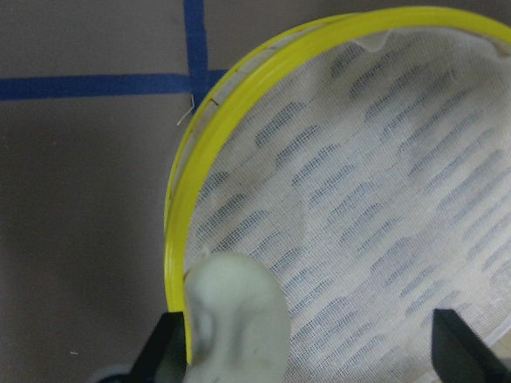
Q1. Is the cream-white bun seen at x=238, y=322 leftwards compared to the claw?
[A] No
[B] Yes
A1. B

